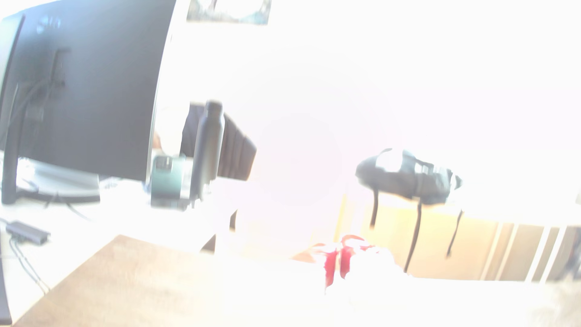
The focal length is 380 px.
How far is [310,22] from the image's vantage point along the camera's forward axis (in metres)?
1.552

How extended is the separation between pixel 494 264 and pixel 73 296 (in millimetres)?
1929

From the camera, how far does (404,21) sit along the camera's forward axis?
1.492m

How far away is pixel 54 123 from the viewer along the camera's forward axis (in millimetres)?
586

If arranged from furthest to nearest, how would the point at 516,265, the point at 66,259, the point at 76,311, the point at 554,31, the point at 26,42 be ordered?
the point at 516,265 > the point at 554,31 > the point at 26,42 > the point at 66,259 > the point at 76,311

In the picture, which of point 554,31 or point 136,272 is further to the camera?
point 554,31

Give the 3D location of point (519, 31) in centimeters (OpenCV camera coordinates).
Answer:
(103.1, -67.8, 138.8)

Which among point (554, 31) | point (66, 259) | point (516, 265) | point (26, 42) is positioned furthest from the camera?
point (516, 265)

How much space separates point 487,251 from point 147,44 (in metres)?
1.820

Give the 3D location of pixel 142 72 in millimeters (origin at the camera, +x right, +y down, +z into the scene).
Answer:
(-294, -178, 591)

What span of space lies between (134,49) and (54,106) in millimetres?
218

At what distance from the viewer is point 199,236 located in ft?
2.179

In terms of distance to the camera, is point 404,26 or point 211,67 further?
point 211,67

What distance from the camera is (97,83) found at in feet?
1.917

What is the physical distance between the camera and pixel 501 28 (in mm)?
1407

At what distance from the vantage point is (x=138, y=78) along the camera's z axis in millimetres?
592

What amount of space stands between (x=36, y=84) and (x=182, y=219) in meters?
0.463

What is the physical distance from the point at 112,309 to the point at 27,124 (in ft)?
1.683

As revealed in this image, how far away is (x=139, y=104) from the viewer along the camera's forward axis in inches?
23.64

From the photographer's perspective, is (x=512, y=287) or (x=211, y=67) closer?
(x=512, y=287)

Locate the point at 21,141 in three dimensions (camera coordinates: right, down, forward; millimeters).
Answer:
(-636, -66, 582)

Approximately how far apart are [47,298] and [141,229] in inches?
12.60

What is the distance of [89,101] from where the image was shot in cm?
58.8
